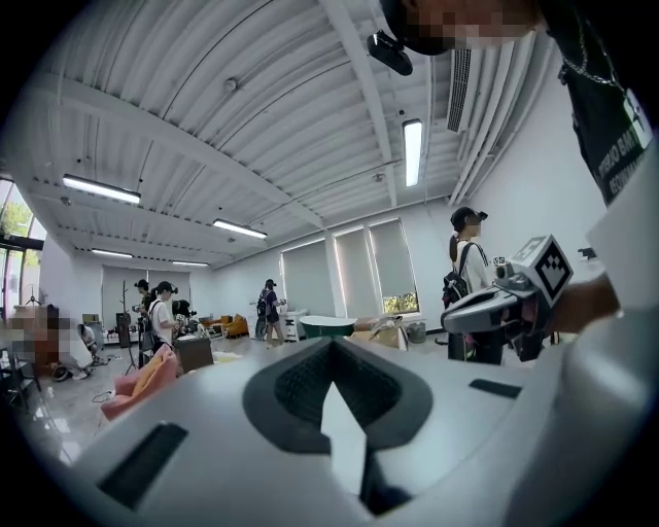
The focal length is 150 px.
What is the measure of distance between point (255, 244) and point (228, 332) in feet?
9.951

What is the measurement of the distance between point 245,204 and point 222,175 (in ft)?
2.729

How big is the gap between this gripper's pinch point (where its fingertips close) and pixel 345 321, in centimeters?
319.9

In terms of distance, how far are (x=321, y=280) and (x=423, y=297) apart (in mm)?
2470

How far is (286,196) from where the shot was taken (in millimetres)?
2559

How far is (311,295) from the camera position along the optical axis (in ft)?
13.505

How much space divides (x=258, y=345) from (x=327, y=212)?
380.6 centimetres

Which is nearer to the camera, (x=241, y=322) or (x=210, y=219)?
(x=210, y=219)

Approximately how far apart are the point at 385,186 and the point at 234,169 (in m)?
2.528

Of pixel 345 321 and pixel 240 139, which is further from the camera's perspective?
pixel 345 321

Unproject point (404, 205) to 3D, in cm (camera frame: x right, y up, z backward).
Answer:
(156.9, 121.4, -299.3)

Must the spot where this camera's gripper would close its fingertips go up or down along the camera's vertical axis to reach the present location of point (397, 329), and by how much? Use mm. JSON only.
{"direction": "down", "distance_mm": 797}

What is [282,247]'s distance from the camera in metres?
4.620

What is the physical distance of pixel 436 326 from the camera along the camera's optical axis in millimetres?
2766

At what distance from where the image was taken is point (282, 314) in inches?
148.85

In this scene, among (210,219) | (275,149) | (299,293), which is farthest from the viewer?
(299,293)

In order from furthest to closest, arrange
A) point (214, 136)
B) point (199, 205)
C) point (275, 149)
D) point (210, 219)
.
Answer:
point (210, 219) → point (199, 205) → point (275, 149) → point (214, 136)

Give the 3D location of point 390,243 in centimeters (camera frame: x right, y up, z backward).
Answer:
(139.1, 43.7, -340.0)

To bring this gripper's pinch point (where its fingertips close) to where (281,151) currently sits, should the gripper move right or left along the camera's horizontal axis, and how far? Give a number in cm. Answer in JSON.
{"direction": "left", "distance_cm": 61.3}

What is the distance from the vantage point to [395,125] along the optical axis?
137.9 cm

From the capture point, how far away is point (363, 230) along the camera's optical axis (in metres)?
3.691

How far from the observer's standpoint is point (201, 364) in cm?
156.3

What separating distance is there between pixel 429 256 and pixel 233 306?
6266mm

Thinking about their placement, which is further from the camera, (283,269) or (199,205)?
(283,269)

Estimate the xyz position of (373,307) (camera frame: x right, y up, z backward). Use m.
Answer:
(1.004, -1.044, -3.453)

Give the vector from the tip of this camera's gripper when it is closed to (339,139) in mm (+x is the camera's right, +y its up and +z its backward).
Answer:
(104, 1549, -1478)

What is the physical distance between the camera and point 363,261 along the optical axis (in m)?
3.640
